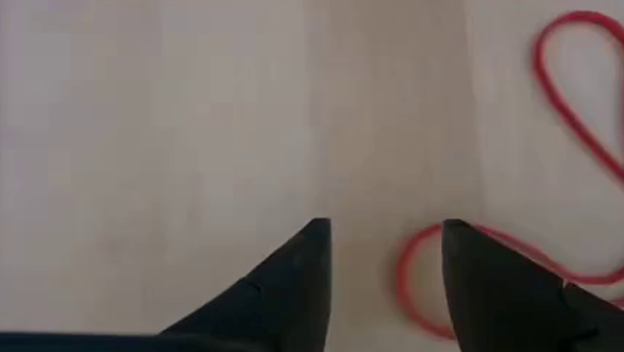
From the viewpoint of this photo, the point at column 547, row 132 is 13.2 centimetres away.
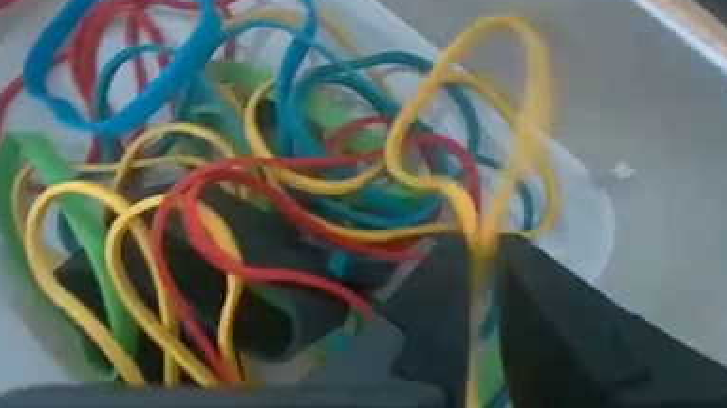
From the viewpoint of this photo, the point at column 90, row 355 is 15.5 centimetres away.
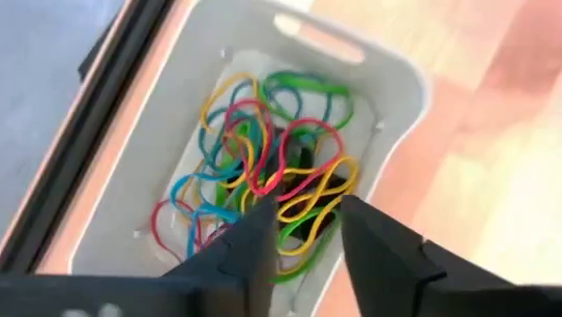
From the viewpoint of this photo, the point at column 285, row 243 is 24.4 centimetres away.
